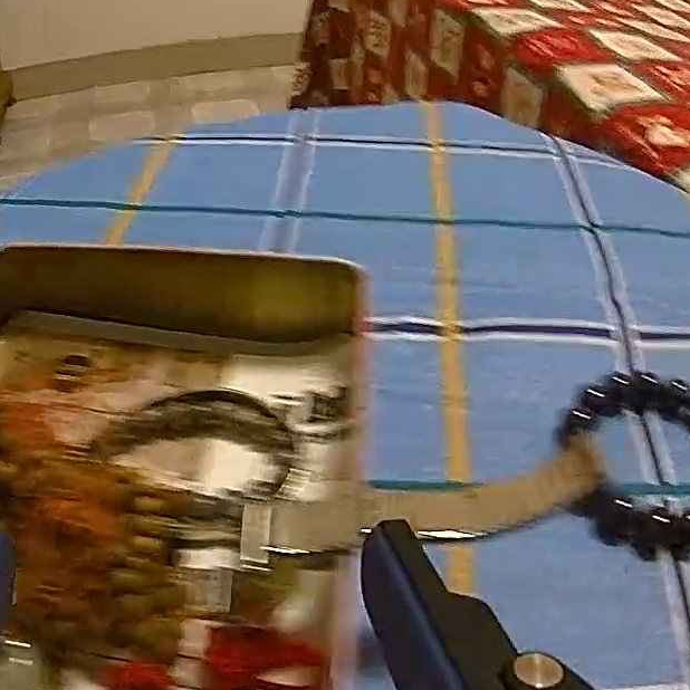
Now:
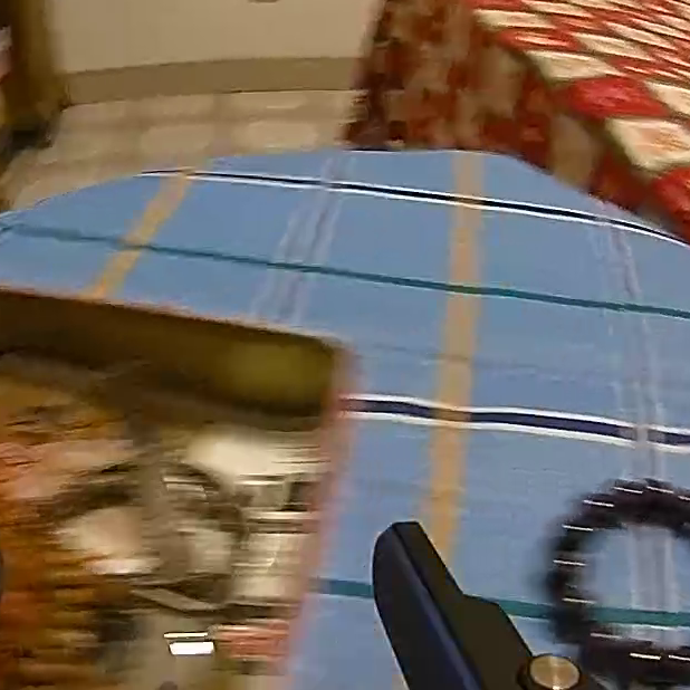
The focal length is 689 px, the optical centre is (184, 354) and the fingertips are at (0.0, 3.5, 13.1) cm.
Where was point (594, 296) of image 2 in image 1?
[565, 220]
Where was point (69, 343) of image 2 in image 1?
[87, 294]
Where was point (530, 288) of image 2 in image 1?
[506, 217]
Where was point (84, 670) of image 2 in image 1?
[162, 579]
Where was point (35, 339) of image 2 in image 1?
[52, 294]
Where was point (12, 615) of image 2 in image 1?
[89, 532]
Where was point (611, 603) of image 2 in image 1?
[619, 479]
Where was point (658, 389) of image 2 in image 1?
[634, 295]
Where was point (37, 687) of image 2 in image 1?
[124, 596]
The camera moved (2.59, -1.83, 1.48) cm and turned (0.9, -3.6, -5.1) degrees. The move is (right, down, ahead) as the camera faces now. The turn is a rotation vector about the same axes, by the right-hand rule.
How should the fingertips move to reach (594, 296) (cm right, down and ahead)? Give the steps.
In image 1: (565, 220)
Lens distortion: noticeable, but triangulation still works here
Corrected for the turn = (565, 220) rotated by (-0.9, 3.6, 5.1) degrees = (633, 264)
Shift in x = 633 - 594 = 39 px
Pixels from centre = 633 - 184 = 449 px
Depth = (focal length * move right - pixels from centre * move ahead) / shift = (689 * 2.59 - 449 * 1.48) / 39 = (1784.51 - 664.52) / 39 = 1119.99 / 39 = 28.7 cm
Right of the camera ≈ 19.6 cm
Down from the camera ≈ -2.8 cm
Offset = (right, down, depth) - fingertips = (19.6, -2.8, 28.7) - (0.0, 3.5, 13.1) = (19.6, -6.3, 15.6) cm
If I closed now, would that point be between the fingertips? no
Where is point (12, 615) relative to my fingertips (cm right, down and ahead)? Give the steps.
In image 1: (89, 532)
Lens distortion: too large to triangulate
Depth ≈ 15.3 cm
Right of the camera ≈ -4.1 cm
Down from the camera ≈ 6.3 cm
Offset = (right, down, depth) - fingertips = (-4.1, 6.3, 15.3) - (0.0, 3.5, 13.1) = (-4.1, 2.8, 2.2) cm
If I closed now, would that point be between the fingertips? no
